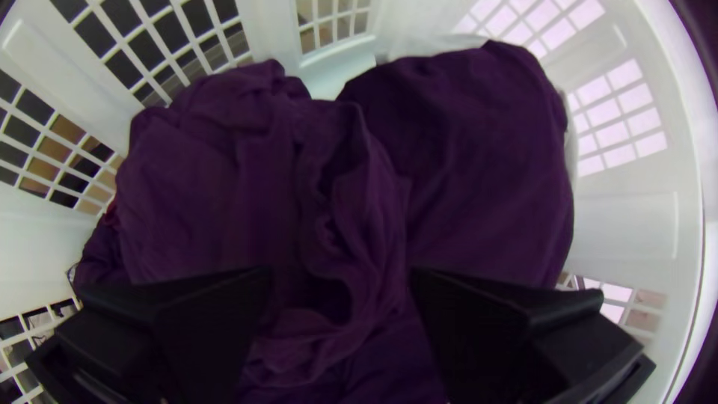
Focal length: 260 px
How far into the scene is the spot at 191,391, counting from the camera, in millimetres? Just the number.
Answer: 48
